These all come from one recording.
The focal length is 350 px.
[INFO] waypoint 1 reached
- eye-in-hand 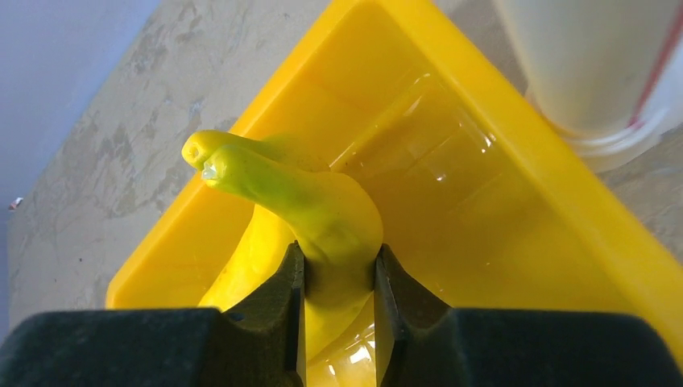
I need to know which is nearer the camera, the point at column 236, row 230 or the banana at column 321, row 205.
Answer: The banana at column 321, row 205.
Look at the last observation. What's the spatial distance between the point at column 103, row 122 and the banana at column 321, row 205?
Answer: 16.0 inches.
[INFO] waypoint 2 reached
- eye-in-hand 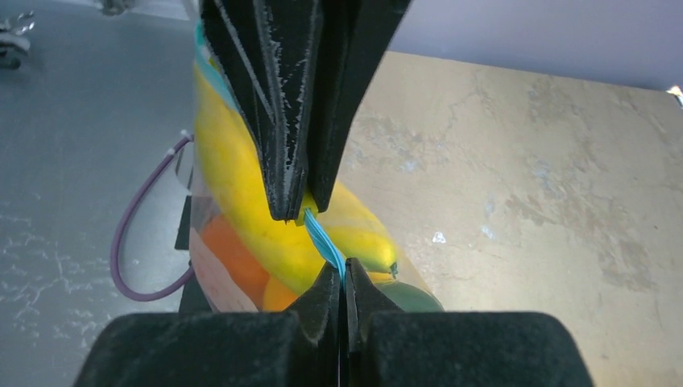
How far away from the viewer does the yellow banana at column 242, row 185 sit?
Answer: 7.2 inches.
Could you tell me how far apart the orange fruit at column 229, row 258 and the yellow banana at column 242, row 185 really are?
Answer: 1.8 inches.
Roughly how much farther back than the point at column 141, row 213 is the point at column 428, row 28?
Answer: 7.9 inches.
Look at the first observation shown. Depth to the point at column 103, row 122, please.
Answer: 15.6 inches.
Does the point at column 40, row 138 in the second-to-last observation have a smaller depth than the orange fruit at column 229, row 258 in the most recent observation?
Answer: No.
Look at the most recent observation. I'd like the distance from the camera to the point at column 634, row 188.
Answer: 21.2 inches.
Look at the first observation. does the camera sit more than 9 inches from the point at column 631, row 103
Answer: No.
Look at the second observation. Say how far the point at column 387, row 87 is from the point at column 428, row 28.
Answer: 5.5 inches.
